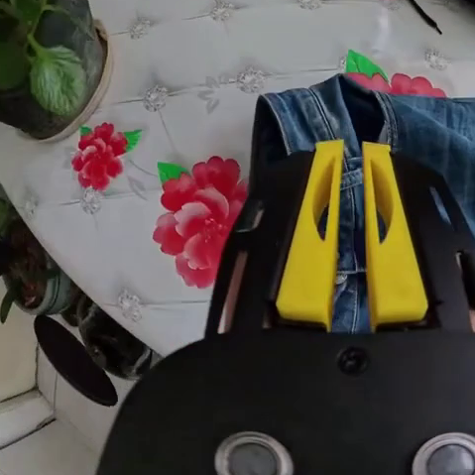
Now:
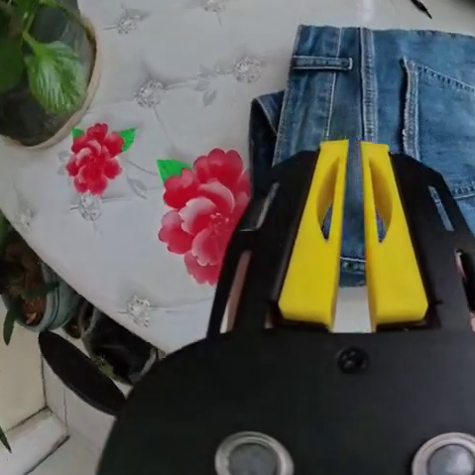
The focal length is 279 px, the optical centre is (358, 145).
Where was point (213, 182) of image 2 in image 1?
[209, 189]
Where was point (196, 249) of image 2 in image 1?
[188, 252]
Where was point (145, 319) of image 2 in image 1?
[133, 314]
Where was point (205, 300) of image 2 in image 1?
[197, 302]
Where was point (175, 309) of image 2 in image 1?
[163, 307]
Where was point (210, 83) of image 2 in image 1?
[214, 92]
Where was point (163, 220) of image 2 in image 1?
[158, 221]
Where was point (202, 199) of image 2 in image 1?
[198, 204]
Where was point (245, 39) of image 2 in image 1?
[251, 49]
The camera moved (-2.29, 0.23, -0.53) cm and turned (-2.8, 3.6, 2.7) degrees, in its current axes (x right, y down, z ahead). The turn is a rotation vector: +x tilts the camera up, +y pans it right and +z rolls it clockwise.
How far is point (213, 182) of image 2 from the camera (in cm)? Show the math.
In image 1: (209, 189)
Lens distortion: too large to triangulate
Estimated depth ≈ 28.4 cm
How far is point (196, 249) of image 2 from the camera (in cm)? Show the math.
In image 1: (188, 252)
Lens distortion: too large to triangulate
Estimated depth ≈ 25.6 cm
